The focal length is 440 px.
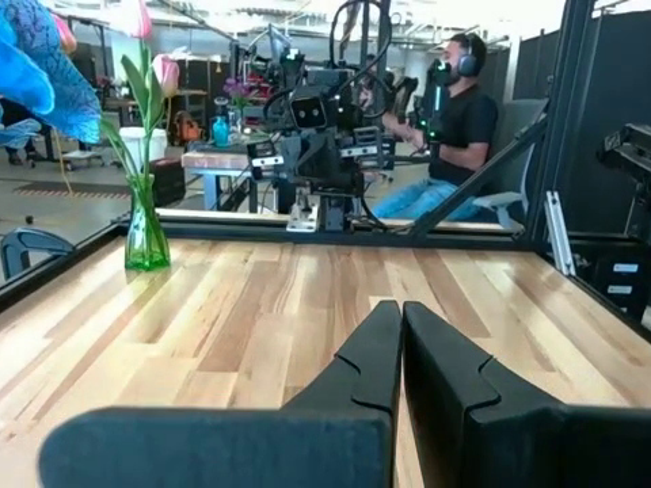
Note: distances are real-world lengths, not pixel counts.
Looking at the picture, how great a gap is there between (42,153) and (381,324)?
258.76 inches

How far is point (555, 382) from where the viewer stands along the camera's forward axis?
15.66 inches

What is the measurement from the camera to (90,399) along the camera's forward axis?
377 millimetres

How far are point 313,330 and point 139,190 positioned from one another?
0.321 m

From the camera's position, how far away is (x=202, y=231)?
77.8 centimetres

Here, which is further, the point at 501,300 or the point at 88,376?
the point at 501,300

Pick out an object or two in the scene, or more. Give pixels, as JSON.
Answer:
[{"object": "seated person", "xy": [461, 122]}]

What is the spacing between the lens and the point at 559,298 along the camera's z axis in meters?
0.577

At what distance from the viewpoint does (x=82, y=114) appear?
4.04 inches

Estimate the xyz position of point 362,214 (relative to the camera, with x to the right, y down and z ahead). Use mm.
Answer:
(68, -52, 784)

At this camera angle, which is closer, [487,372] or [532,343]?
[487,372]

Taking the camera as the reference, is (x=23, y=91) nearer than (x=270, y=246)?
Yes

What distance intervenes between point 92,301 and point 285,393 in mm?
296

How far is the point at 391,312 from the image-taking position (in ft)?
0.315

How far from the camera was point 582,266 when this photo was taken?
0.767 meters

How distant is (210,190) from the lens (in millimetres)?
1863

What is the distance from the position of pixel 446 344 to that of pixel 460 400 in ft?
0.058

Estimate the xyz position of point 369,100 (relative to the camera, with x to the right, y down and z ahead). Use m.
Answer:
(0.067, -0.212, 0.651)
